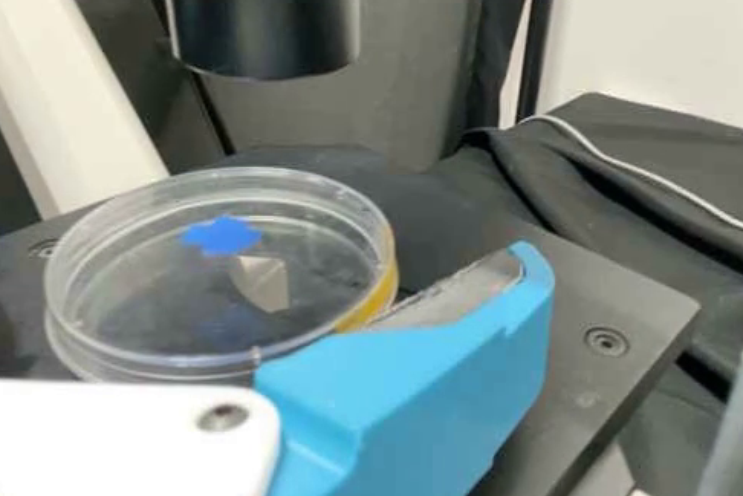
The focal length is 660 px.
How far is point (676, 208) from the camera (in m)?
0.61
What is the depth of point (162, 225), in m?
0.20
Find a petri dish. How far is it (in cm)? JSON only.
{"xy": [196, 277], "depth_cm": 18.2}
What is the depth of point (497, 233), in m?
0.24
